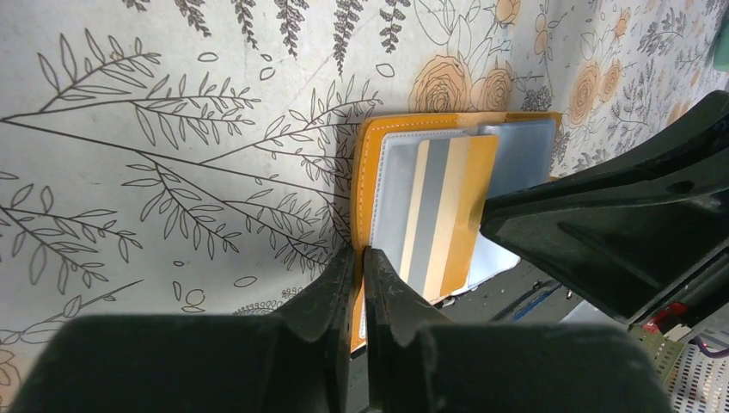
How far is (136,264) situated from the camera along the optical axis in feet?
0.334

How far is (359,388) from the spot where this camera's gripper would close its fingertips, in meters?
0.087

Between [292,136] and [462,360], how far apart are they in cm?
10.1

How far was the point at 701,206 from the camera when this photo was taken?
0.144m

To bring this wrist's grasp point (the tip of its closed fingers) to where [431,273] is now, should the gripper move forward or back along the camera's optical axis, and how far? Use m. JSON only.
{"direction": "forward", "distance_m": 0.031}

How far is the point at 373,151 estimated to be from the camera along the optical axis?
130 mm

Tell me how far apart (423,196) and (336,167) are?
0.042 metres

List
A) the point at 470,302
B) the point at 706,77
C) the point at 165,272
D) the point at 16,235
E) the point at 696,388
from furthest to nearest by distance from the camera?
1. the point at 696,388
2. the point at 706,77
3. the point at 470,302
4. the point at 165,272
5. the point at 16,235

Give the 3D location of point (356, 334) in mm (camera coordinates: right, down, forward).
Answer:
(-4, 55, 164)

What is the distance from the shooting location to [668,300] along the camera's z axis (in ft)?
0.532

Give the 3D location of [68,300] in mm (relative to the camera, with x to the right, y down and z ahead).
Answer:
(-77, 23, 94)

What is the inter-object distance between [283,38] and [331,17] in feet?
0.059

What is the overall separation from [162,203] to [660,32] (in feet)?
1.252

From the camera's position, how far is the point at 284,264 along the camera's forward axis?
135 millimetres

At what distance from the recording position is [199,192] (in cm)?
10.6

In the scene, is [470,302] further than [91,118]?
Yes

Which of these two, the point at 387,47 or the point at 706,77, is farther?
the point at 706,77

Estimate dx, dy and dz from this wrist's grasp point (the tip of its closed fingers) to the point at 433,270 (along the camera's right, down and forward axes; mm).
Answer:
(35, 11, 31)

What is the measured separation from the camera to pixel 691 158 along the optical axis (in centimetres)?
16.2

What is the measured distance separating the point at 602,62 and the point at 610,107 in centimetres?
5.3

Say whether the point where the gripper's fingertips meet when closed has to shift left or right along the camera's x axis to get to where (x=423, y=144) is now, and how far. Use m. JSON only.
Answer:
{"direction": "right", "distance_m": 0.024}

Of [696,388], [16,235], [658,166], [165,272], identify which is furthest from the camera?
[696,388]

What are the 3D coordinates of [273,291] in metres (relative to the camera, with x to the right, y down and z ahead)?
(-0.034, 0.030, 0.136)

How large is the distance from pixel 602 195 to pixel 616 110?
18.3cm

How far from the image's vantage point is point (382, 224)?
146 mm

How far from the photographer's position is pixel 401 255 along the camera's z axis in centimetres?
16.1

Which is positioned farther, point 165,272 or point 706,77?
point 706,77
